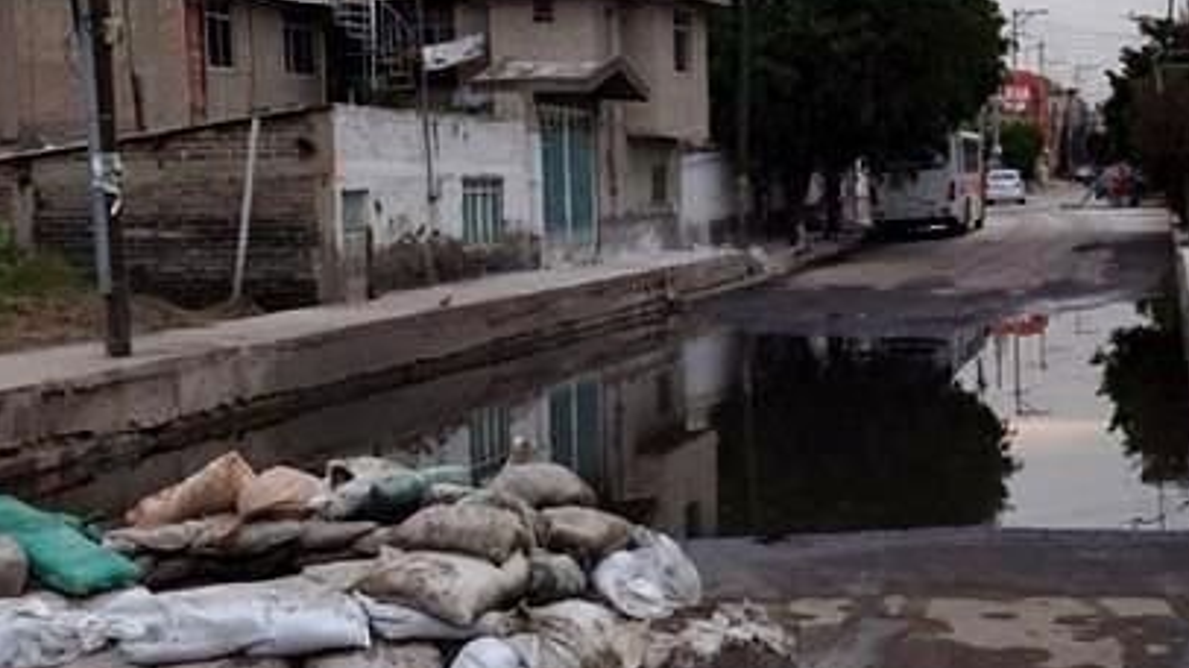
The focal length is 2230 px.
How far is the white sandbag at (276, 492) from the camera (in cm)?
930.5
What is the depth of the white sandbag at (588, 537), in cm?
904.7
